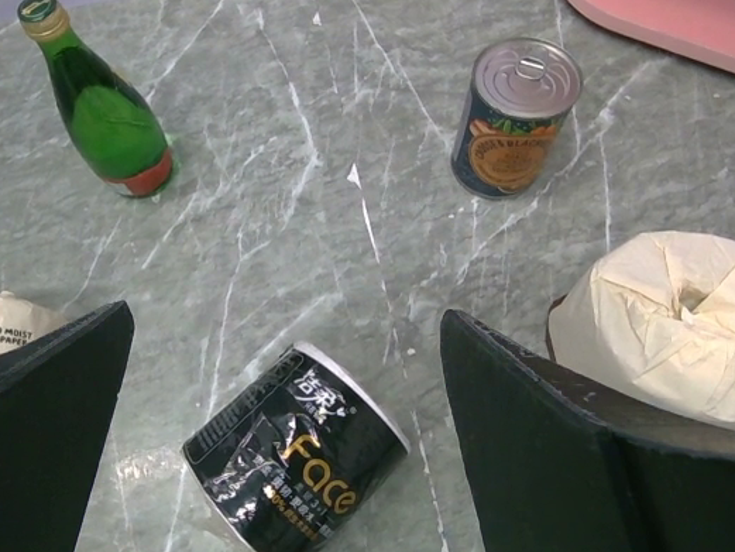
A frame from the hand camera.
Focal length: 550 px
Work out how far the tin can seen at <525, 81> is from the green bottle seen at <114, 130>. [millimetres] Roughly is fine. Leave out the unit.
301
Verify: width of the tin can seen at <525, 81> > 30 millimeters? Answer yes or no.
Yes
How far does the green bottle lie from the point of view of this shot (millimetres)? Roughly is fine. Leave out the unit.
418
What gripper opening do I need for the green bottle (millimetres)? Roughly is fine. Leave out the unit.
51
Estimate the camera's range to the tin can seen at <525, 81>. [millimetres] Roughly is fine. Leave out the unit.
382
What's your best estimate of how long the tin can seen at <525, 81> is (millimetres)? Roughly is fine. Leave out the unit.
124
